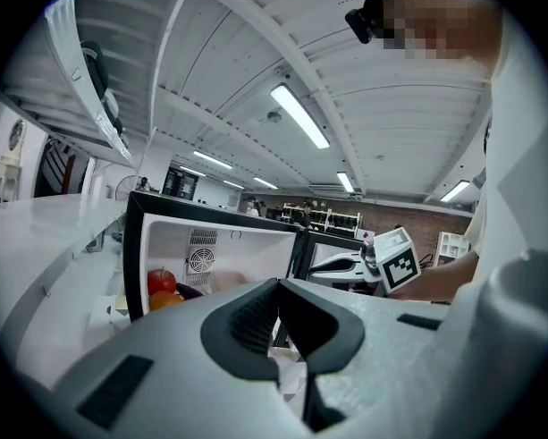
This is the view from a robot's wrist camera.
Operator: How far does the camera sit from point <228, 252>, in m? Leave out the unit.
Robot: 0.478
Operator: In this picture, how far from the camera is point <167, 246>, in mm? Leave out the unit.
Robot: 313
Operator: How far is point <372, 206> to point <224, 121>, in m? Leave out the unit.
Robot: 4.724
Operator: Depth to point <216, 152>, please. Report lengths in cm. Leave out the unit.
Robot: 381.0
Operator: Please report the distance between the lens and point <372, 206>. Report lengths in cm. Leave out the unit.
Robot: 379.8
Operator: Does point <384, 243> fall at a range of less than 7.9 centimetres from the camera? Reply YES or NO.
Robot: NO
